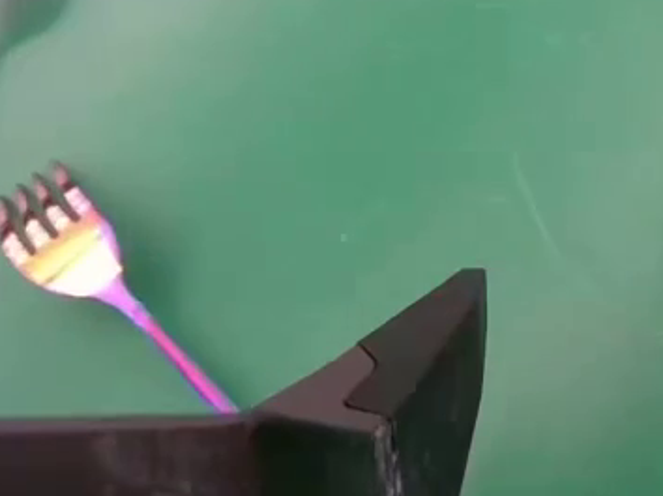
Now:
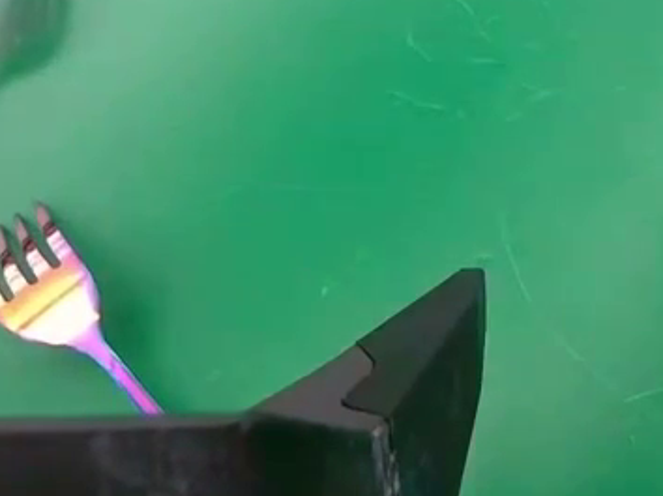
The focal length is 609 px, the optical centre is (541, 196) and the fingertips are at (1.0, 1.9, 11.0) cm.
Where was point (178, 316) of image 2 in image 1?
[199, 266]
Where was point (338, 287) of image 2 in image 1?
[357, 236]
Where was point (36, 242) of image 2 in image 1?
[56, 199]
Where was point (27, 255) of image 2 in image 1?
[47, 211]
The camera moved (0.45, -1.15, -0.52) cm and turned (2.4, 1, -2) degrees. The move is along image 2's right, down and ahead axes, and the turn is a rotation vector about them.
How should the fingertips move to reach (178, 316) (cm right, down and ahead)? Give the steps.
Same point in image 1: (199, 266)
Lens distortion: small
Without the rotation = (199, 266) rotated by (-2.4, -1, 2) degrees = (180, 280)
Shift in y = 280 - 316 = -36 px
Pixels from centre = 280 - 196 = 84 px
Depth = (focal length * move down - pixels from centre * move ahead) / shift = (609 * (-1.15) - 84 * (-0.52)) / (-36) = (-700.35 - (-43.68)) / (-36) = -656.67 / (-36) = 18.2 cm
Right of the camera: about -11.0 cm
Down from the camera: about 3.6 cm
Offset = (right, down, depth) - fingertips = (-11.0, 3.6, 18.2) - (1.0, 1.9, 11.0) = (-12.0, 1.7, 7.2) cm
Would closing now pinch that exact spot? no
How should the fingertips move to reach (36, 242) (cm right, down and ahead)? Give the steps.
Same point in image 1: (56, 199)
Lens distortion: small
Without the rotation = (56, 199) rotated by (-2.4, -1, 2) degrees = (38, 207)
Shift in y = 207 - 242 = -35 px
Pixels from centre = 207 - 196 = 11 px
Depth = (focal length * move down - pixels from centre * move ahead) / shift = (609 * (-1.15) - 11 * (-0.52)) / (-35) = (-700.35 - (-5.72)) / (-35) = -694.63 / (-35) = 19.8 cm
Right of the camera: about -16.6 cm
Down from the camera: about 1.5 cm
Offset = (right, down, depth) - fingertips = (-16.6, 1.5, 19.8) - (1.0, 1.9, 11.0) = (-17.6, -0.4, 8.8) cm
Would closing now pinch that exact spot? no
